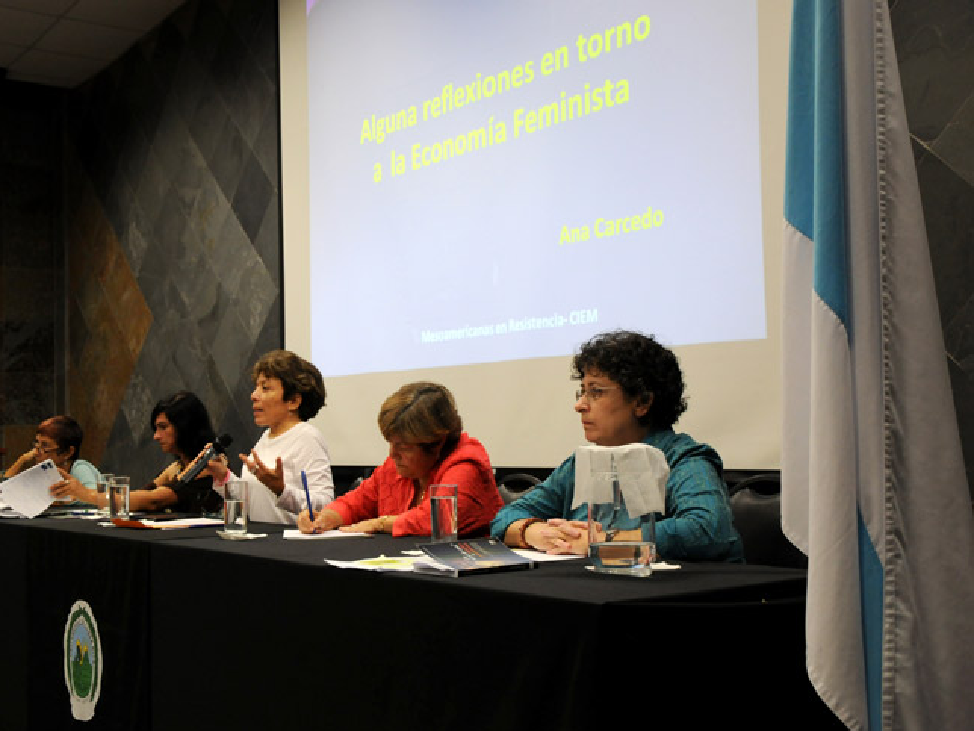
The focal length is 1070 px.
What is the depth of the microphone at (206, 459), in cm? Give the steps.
Edge pixels: (177, 484), (230, 435)
Actual size across the line of sight ≈ 20.3 cm
Size in pixels = √((230 - 177)² + (484 - 435)²) = 72 px
Depth = focal length × actual size / size in pixels = 1070 × 20.3 / 72 = 301.7 cm
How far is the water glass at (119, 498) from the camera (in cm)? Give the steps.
Edge pixels: (118, 475), (118, 519)
Actual size across the line of sight ≈ 11.7 cm
Size in pixels = 519 - 475 = 44 px
Depth = focal length × actual size / size in pixels = 1070 × 11.7 / 44 = 284.5 cm
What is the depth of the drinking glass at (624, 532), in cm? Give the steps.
Edge pixels: (616, 472), (614, 574)
Actual size across the line of sight ≈ 16.3 cm
Size in pixels = √((616 - 614)² + (574 - 472)²) = 102 px
Depth = focal length × actual size / size in pixels = 1070 × 16.3 / 102 = 171.0 cm
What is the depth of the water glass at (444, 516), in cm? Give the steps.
Edge pixels: (442, 484), (443, 542)
Actual size across the line of sight ≈ 11.2 cm
Size in pixels = √((443 - 442)² + (542 - 484)²) = 58 px
Depth = focal length × actual size / size in pixels = 1070 × 11.2 / 58 = 206.6 cm
